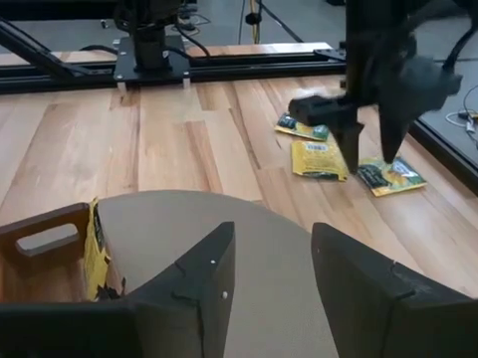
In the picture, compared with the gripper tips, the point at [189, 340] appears lower.
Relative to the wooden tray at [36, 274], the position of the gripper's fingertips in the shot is higher.
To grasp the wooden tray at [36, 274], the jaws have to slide left.
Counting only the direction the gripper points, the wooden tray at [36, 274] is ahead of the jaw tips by 0.121 m.
